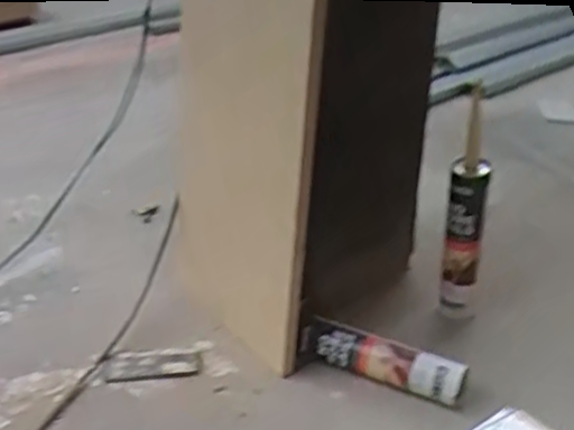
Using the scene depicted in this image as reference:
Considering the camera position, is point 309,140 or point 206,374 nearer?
point 309,140

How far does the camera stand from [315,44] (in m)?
0.71

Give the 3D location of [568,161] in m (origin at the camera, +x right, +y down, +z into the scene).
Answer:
(0.470, -0.089, 1.284)

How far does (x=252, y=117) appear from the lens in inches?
36.30

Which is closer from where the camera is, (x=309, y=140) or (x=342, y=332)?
(x=309, y=140)

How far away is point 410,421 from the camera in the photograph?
806mm

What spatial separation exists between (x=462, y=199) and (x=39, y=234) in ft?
1.93

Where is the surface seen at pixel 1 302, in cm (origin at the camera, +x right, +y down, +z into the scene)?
(-38.5, 11.9, 100.3)

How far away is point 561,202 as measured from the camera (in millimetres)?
1178

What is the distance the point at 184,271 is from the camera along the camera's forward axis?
965 mm

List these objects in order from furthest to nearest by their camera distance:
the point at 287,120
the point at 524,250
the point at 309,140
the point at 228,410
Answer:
the point at 524,250 > the point at 287,120 > the point at 228,410 > the point at 309,140

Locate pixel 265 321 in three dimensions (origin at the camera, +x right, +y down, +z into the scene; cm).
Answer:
(-2.7, 13.3, 93.9)

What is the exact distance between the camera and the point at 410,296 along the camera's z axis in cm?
115.8

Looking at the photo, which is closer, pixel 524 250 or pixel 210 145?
pixel 210 145

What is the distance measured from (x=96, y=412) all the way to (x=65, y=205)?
14.75 inches

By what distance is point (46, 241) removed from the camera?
109.6 centimetres

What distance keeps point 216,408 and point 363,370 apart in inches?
6.82

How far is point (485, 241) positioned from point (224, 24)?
0.53 meters

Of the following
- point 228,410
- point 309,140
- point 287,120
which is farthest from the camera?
point 287,120

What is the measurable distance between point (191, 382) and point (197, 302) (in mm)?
116

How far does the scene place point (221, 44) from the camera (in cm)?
81.4

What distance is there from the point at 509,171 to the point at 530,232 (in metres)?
0.26

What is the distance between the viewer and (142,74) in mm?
1110
